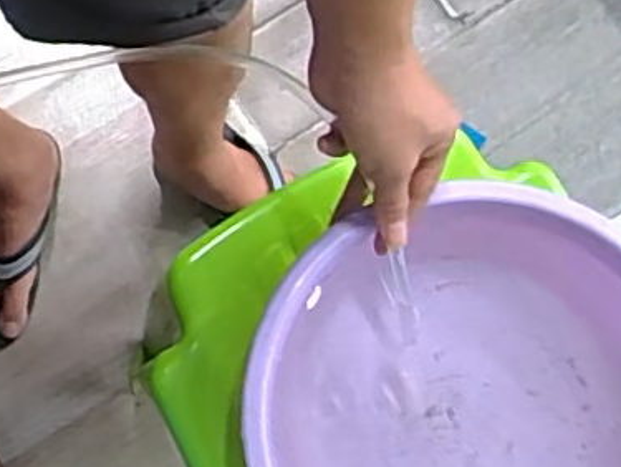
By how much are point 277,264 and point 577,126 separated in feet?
2.084

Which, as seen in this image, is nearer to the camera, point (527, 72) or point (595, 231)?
point (595, 231)

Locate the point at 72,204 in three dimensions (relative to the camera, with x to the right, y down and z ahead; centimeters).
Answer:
(-29.9, -3.7, 113.6)

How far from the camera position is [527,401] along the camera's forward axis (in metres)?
0.706

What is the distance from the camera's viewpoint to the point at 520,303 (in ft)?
2.403

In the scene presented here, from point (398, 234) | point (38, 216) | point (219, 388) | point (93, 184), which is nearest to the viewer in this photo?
point (398, 234)

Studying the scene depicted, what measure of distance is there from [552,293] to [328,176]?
19.2 cm

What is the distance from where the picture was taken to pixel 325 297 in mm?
691

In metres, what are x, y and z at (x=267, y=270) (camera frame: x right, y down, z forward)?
(-0.034, 0.029, 0.713)

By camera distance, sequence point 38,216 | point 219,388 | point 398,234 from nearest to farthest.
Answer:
point 398,234 → point 219,388 → point 38,216

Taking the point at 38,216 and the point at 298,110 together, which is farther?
the point at 298,110

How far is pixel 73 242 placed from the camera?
1124mm

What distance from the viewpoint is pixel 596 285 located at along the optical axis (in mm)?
702

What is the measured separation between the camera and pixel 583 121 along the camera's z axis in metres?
1.214

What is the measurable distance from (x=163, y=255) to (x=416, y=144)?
603 millimetres

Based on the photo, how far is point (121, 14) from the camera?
602 millimetres

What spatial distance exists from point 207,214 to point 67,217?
178mm

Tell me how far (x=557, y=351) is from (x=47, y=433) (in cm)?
62.5

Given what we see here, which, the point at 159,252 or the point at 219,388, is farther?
the point at 159,252

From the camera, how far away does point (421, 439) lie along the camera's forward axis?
27.27 inches

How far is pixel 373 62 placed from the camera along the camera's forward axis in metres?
0.535

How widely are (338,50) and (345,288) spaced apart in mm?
214

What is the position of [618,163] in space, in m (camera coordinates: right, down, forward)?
(0.383, -0.087, 1.218)
